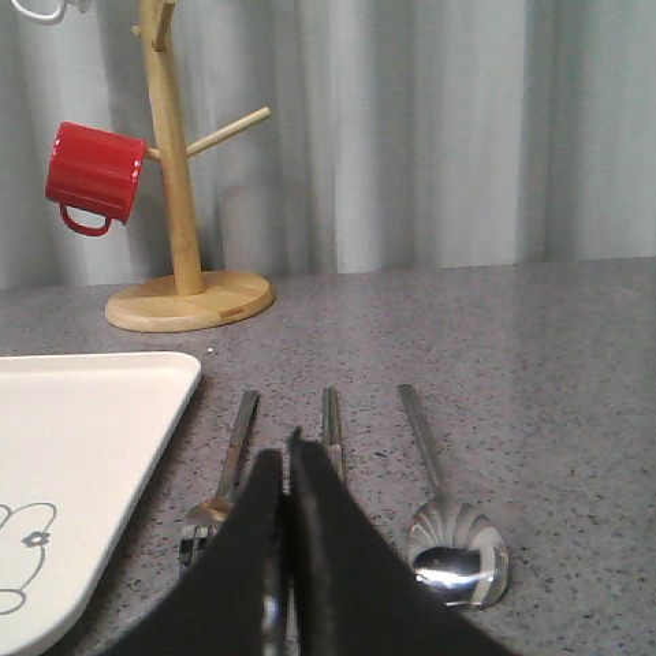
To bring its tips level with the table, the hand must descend 4.4 inches.
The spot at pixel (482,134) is 4.8 inches above the table.
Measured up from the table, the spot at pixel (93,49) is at 8.7 inches.
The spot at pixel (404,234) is 1.3 inches above the table.
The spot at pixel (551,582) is 0.0 inches above the table.
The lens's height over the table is 7.1 inches.
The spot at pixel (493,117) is 5.4 inches above the table.
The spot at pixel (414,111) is 5.8 inches above the table.
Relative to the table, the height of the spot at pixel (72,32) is 9.4 inches.
